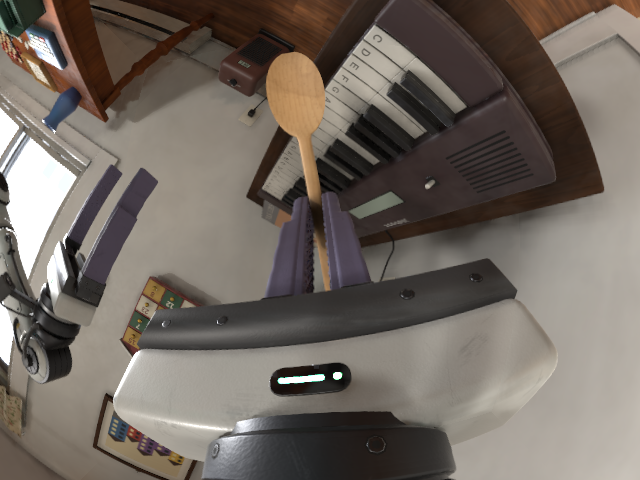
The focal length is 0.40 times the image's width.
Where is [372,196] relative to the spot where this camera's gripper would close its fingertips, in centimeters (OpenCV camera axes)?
(9.4, -5.0, 22.8)

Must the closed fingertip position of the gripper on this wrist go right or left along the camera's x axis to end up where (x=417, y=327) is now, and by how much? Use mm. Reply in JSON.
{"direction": "right", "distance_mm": 27}

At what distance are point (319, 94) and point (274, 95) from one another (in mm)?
38

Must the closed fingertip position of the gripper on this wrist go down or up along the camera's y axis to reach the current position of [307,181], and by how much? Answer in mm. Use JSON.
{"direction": "up", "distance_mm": 20}

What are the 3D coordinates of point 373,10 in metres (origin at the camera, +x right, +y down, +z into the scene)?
(0.058, -0.250, 0.193)

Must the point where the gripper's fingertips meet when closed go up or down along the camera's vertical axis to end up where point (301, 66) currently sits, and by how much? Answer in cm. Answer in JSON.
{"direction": "up", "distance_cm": 12.6}

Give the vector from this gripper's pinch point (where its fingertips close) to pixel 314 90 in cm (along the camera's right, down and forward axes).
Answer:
(-0.3, -10.1, -1.7)

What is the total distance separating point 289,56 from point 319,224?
153mm

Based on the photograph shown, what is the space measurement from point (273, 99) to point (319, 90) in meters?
0.039

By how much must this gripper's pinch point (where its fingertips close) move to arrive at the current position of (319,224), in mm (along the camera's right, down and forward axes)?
(2, 14, -6)

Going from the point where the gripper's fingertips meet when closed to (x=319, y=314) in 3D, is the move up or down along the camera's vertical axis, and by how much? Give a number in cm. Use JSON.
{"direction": "down", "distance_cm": 4.8}

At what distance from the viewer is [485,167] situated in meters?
0.255

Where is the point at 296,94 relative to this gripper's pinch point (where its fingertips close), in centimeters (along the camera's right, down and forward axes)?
(-1.8, -9.8, -1.5)

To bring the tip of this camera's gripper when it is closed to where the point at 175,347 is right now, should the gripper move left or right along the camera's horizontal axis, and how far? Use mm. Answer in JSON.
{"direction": "left", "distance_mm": 44}

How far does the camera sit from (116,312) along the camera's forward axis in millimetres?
716

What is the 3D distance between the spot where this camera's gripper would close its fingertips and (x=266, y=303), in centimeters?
13.6

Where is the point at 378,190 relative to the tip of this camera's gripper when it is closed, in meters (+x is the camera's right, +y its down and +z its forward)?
(0.099, -0.056, 0.203)

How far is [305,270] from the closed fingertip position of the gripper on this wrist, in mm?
100

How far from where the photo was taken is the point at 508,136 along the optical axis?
200 mm

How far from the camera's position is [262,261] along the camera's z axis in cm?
98.1
